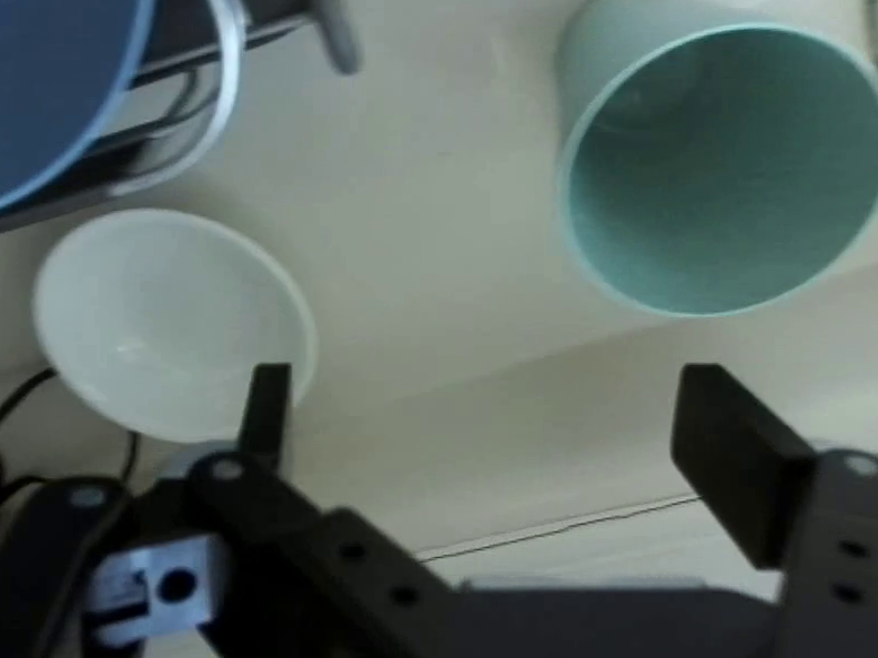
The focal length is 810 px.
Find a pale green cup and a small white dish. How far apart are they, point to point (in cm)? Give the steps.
Pale green cup: at (727, 121), depth ≈ 29.3 cm
Small white dish: at (170, 304), depth ≈ 40.9 cm
Difference in the image plane ≈ 23.3 cm
Depth difference = 40.9 − 29.3 = 11.6 cm
Total distance = √(difference in the image plane² + depth difference²) = √(23.3² + 11.6²) = 26.0 cm
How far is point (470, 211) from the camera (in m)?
0.380
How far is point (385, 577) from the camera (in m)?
0.088
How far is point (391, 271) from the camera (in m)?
0.399
